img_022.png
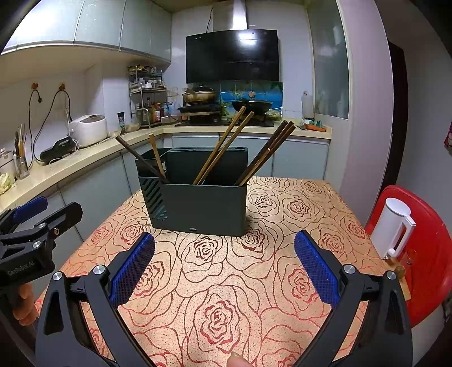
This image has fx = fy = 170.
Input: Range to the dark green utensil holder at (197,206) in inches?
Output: 12.6
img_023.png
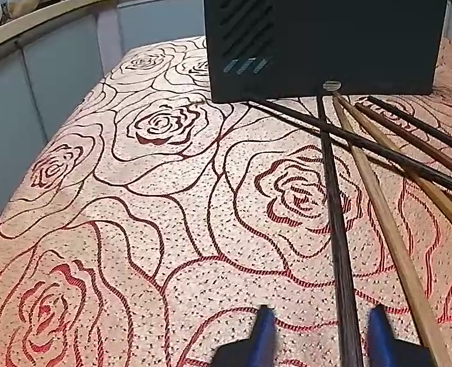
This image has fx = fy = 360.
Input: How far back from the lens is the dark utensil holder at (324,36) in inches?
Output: 10.6
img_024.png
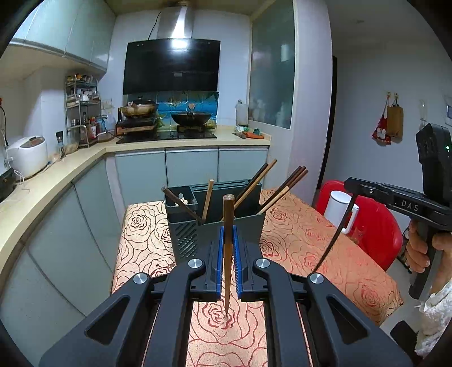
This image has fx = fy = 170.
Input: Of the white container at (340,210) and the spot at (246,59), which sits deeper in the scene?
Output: spot at (246,59)
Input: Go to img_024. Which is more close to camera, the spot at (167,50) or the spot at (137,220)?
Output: spot at (137,220)
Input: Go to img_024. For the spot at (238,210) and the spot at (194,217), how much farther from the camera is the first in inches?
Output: 3.6
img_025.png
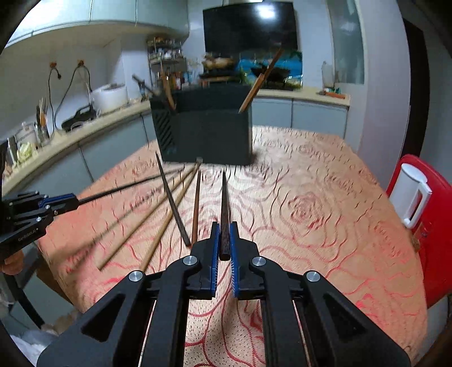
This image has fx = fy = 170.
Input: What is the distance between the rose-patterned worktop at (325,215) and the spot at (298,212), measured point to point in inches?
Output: 1.6
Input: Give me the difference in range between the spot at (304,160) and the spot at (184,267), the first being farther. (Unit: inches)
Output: 11.4
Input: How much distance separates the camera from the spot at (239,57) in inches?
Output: 52.5
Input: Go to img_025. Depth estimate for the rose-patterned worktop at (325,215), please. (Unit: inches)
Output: 8.7
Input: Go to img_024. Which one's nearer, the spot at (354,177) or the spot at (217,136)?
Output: spot at (217,136)
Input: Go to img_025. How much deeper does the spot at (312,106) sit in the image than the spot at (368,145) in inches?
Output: 9.9
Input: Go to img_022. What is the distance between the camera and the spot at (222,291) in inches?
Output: 9.0
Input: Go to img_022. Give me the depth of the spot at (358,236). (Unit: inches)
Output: 11.7
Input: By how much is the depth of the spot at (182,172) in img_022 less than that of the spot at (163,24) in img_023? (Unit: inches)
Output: 29.5
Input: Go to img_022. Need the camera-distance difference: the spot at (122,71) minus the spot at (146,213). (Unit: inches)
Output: 24.5
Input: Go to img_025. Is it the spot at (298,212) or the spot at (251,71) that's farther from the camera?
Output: spot at (251,71)
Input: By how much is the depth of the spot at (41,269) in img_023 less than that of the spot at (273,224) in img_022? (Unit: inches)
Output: 8.0
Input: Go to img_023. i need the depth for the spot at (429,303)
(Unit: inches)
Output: 4.7
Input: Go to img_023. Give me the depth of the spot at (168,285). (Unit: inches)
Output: 5.9
